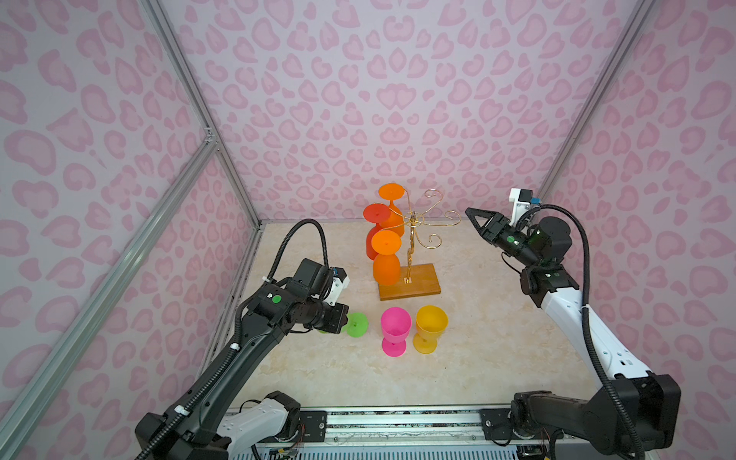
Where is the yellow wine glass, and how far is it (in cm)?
(431, 322), 82.9 cm
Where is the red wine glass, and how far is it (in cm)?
(378, 214), 77.8 cm
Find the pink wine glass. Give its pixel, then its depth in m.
(395, 321), 0.820 m
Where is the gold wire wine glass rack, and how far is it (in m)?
(414, 220), 0.788 m
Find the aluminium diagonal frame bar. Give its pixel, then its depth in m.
(72, 336), 0.504 m
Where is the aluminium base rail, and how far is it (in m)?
(439, 431), 0.745 m
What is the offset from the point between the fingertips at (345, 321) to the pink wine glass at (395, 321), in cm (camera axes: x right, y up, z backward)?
13.4, -2.6, -8.8
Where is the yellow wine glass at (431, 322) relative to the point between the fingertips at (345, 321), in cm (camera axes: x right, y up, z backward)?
23.7, -3.1, -9.7
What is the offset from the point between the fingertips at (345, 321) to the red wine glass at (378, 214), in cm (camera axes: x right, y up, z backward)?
8.3, 27.8, -4.6
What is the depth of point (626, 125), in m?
0.789
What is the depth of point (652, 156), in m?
0.721
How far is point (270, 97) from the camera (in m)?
0.880
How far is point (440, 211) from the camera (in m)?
1.248
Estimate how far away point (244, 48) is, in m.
0.783
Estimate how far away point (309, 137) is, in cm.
97.6
